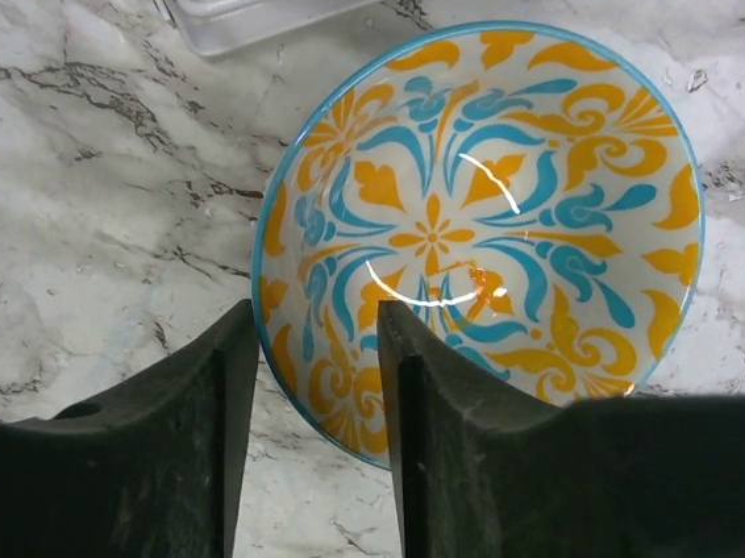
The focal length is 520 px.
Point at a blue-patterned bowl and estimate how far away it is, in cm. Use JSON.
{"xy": [495, 179], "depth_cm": 16.8}
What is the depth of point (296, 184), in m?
0.12
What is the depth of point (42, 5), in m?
0.14
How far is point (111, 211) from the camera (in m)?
0.16
